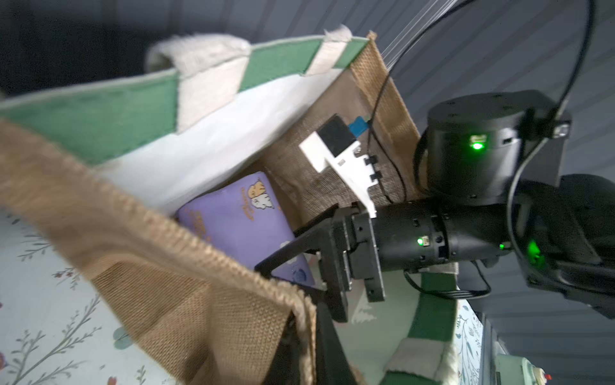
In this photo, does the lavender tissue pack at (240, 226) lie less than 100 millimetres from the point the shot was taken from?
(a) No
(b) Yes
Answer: a
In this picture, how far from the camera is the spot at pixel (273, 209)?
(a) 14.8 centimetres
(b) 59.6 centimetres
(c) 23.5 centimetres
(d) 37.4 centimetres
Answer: c
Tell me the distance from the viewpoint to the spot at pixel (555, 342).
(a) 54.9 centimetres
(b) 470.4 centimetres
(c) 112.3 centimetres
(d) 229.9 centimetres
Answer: a
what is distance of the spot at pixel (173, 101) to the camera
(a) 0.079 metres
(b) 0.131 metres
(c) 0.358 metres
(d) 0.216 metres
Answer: a
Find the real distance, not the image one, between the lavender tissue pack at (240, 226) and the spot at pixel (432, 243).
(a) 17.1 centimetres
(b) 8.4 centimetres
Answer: a
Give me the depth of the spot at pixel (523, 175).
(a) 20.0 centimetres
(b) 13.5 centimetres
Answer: b
